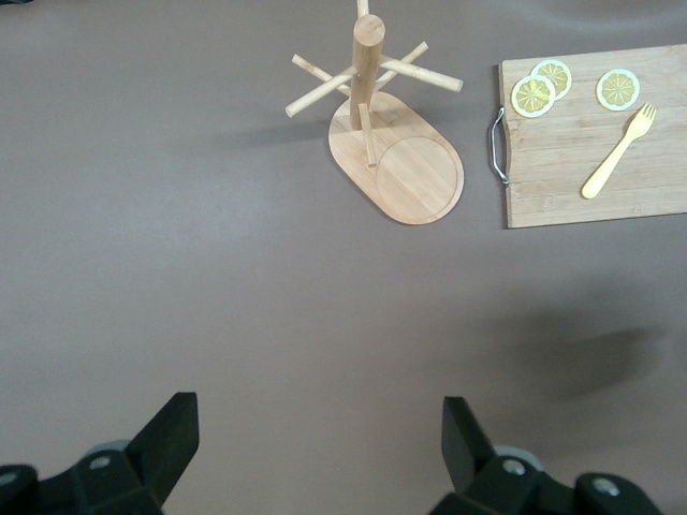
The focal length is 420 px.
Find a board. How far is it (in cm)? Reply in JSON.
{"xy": [556, 149], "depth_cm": 59.6}
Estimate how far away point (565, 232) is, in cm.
62.3
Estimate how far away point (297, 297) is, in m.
0.629
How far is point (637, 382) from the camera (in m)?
0.642
